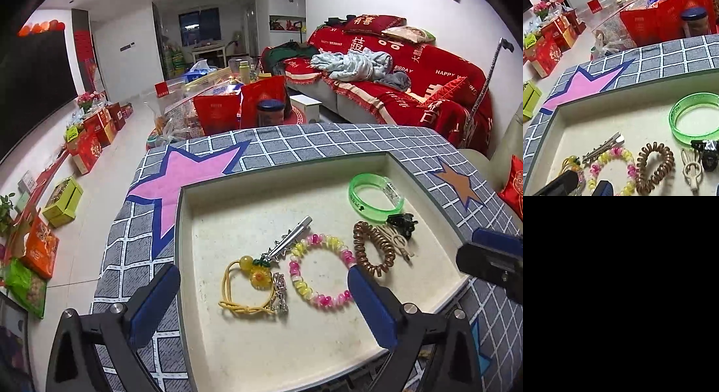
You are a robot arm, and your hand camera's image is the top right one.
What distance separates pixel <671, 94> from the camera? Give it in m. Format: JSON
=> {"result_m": 0.280}
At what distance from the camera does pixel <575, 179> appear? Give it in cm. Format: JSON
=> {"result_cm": 17.7}
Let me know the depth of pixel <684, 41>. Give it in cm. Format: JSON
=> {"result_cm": 39.1}
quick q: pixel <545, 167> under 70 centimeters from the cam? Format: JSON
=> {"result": true}
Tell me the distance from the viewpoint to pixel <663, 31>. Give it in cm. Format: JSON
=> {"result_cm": 67.6}
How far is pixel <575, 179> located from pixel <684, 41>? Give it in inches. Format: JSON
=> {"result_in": 12.8}
